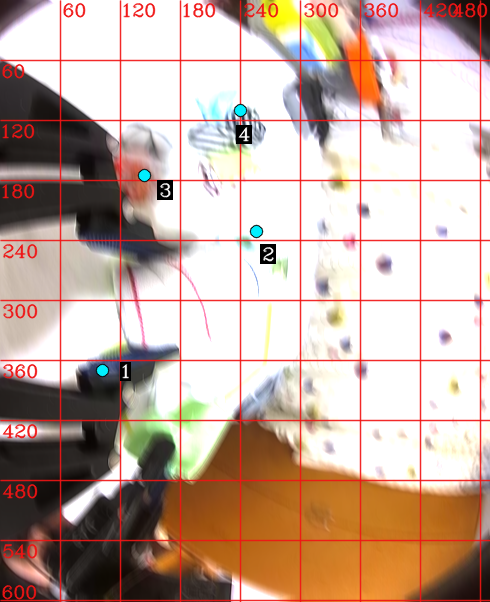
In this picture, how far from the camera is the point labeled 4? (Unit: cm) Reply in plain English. It's roughly 23.2 cm from the lens.
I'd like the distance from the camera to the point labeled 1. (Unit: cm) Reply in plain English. The depth is 6.7 cm.
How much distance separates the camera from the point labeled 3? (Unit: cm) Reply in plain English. The point labeled 3 sits about 15.8 cm away.
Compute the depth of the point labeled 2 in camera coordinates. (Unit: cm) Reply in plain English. 36.6 cm.
